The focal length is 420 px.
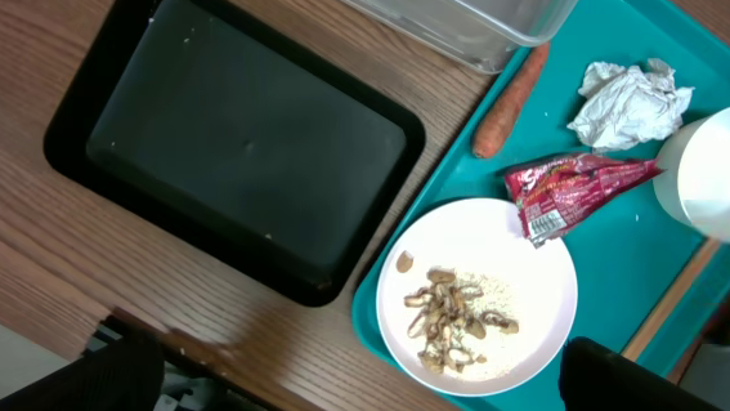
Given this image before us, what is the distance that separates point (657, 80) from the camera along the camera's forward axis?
351 millimetres

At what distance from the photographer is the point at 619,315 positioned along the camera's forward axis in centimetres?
41.1

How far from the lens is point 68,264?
1.221 ft

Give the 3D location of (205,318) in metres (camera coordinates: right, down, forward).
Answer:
(-0.148, 0.105, 0.385)

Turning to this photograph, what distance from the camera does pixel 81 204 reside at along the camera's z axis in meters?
0.367

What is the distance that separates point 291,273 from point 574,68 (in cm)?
32.1

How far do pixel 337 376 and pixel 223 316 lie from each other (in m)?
0.123

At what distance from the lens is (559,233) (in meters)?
0.362

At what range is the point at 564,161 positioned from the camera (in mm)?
361

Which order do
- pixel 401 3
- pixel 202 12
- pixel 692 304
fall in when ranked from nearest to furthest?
pixel 401 3
pixel 202 12
pixel 692 304

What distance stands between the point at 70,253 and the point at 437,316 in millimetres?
337

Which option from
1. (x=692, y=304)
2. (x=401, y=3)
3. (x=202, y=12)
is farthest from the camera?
(x=692, y=304)

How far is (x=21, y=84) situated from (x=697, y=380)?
68.3 centimetres

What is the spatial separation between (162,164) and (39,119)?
4.36 inches

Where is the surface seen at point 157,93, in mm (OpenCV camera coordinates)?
(-181, -98, 362)

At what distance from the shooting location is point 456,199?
1.270ft

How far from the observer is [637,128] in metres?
0.349

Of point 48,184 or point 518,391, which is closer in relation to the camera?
point 48,184

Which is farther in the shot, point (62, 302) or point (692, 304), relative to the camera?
point (692, 304)

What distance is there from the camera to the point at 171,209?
1.223 feet

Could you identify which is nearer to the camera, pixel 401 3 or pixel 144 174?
pixel 401 3

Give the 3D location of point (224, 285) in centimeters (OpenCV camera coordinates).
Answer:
(-12.9, 7.3, 38.3)

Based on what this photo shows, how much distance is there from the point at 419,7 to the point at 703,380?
1.446ft
